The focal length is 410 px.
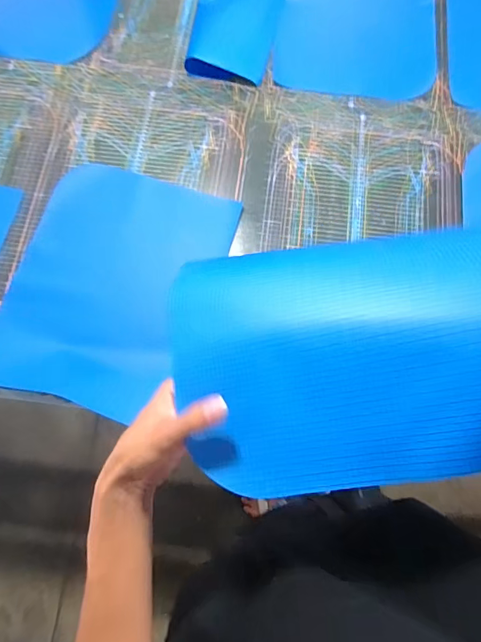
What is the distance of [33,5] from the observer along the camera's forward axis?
98.3cm

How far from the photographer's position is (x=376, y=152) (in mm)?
843

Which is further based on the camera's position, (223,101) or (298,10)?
(298,10)

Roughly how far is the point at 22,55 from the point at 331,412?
1.079m

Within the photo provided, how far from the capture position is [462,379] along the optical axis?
0.331 m

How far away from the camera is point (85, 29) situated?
97.1 centimetres

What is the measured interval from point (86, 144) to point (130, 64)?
22.7 cm

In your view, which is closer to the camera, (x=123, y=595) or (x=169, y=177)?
(x=123, y=595)

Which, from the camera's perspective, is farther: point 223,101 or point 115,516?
point 223,101

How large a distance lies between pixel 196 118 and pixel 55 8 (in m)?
0.505

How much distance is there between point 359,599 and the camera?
348 mm

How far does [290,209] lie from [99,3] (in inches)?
29.22

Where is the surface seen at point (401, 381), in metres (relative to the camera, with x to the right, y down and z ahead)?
(0.141, 0.051, 0.360)

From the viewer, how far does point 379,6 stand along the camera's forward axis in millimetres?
960

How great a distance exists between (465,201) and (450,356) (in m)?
0.648

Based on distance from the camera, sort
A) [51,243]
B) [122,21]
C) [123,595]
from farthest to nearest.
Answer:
[122,21]
[51,243]
[123,595]

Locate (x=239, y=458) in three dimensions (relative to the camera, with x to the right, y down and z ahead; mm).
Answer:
(0, 117, 369)

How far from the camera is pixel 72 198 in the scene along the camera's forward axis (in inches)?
32.91

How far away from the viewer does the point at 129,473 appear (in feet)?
1.226

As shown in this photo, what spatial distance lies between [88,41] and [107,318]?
0.704 meters

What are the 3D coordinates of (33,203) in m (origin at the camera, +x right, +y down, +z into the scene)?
(-0.414, -0.238, 0.836)

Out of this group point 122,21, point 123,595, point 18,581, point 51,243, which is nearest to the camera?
point 123,595

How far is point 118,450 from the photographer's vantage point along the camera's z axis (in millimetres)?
374
